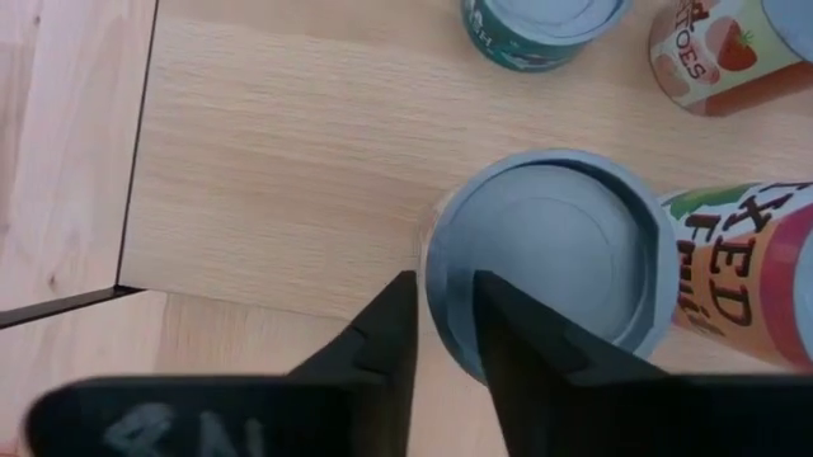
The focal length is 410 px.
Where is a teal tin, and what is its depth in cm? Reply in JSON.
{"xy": [529, 33], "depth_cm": 15.7}
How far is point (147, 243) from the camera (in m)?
0.19
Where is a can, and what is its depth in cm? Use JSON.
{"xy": [743, 224], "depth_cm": 12.8}
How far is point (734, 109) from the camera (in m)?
0.18
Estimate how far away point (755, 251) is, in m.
0.12
